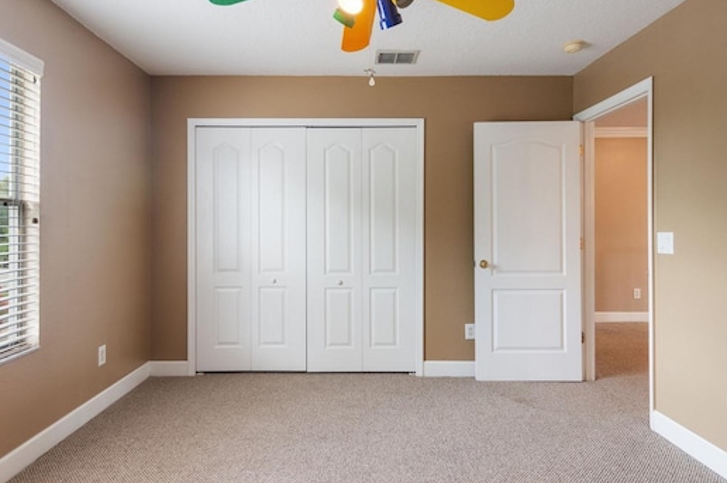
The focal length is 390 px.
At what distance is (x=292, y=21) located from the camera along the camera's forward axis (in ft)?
7.47

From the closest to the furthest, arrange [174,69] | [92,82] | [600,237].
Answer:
1. [92,82]
2. [174,69]
3. [600,237]

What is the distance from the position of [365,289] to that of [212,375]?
56.0 inches

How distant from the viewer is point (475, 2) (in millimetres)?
1412

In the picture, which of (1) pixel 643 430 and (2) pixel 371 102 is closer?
(1) pixel 643 430

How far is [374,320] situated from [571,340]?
5.08ft

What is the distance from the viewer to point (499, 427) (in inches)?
91.5

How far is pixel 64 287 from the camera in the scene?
2328 millimetres

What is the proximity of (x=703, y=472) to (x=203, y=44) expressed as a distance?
12.4 feet

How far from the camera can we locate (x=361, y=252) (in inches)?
125

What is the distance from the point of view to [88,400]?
8.33 ft

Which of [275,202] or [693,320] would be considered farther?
[275,202]

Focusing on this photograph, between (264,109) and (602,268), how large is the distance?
4.40 metres

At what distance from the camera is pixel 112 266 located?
276 cm

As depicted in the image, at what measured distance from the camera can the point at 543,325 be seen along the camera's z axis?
294cm

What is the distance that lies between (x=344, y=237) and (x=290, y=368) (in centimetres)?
116

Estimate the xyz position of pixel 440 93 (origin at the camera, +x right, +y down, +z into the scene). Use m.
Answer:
(0.63, -1.21, 3.08)

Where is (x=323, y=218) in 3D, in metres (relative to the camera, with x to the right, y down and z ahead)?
(-0.32, -0.19, 3.17)

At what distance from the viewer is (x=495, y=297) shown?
2971 millimetres

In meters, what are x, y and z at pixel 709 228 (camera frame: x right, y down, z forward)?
(1.75, -0.07, 1.85)

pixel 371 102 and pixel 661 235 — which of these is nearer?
pixel 661 235

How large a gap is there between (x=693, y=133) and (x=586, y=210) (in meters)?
1.06

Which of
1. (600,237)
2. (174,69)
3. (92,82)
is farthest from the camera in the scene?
(600,237)
